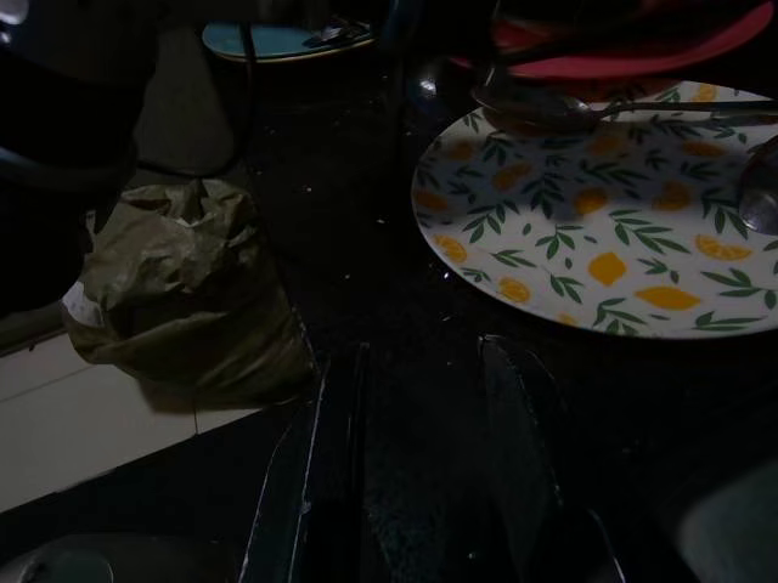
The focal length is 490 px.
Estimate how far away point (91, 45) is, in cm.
17.0
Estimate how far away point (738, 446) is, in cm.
14.9
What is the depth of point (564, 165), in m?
0.251
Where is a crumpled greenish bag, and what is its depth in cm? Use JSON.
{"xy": [182, 292], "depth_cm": 80.6}
